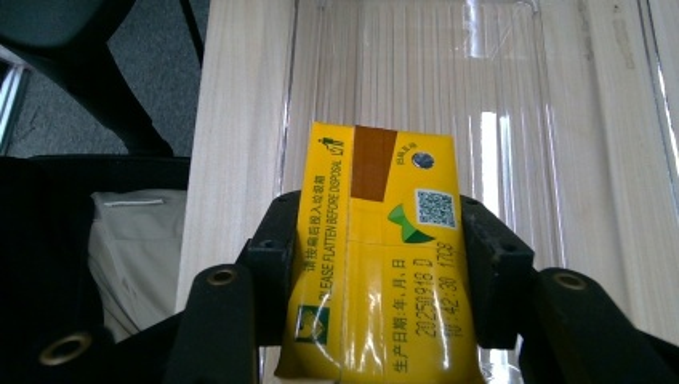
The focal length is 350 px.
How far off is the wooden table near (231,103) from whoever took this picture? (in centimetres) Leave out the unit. 23.1
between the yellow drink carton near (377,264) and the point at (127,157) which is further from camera point at (127,157)
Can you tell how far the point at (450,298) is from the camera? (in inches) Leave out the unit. 2.6
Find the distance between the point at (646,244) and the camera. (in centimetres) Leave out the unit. 20.2
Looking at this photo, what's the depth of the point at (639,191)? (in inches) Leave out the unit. 8.3
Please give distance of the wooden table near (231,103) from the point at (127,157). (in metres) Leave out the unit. 0.265
